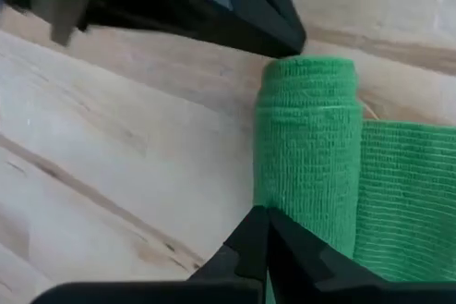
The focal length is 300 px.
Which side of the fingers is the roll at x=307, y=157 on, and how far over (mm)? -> Right by 13 mm
